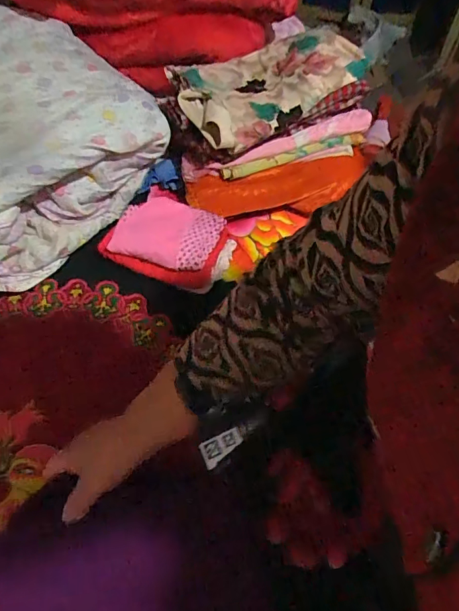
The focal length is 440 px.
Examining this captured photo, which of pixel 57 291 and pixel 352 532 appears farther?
pixel 57 291

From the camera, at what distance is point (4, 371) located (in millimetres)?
641

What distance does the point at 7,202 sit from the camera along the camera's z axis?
0.604m

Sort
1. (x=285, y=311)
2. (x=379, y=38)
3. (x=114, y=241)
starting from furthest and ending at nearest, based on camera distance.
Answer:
1. (x=379, y=38)
2. (x=114, y=241)
3. (x=285, y=311)

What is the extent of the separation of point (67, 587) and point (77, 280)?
42.2 centimetres

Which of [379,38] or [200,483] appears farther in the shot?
[379,38]

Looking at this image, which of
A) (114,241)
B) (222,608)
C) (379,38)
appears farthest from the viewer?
(379,38)

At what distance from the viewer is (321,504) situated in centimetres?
54.9

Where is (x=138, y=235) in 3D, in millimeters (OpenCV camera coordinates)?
(-142, -110, 682)

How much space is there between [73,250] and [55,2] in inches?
14.63

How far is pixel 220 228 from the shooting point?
688 mm

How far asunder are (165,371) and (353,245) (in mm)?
225

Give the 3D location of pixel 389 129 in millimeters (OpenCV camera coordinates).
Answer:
(375, -412, 1022)

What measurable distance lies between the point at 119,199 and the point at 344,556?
0.627m

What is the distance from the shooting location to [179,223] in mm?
685

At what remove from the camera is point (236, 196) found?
28.13 inches

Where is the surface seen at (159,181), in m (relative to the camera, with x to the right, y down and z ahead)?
(-0.126, -0.222, 0.782)

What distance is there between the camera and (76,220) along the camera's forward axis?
717 mm

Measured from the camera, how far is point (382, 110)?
3.209 ft

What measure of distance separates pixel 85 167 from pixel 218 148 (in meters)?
0.200

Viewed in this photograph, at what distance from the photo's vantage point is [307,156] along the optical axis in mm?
753

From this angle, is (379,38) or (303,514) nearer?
(303,514)

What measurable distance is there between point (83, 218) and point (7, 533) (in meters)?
0.464
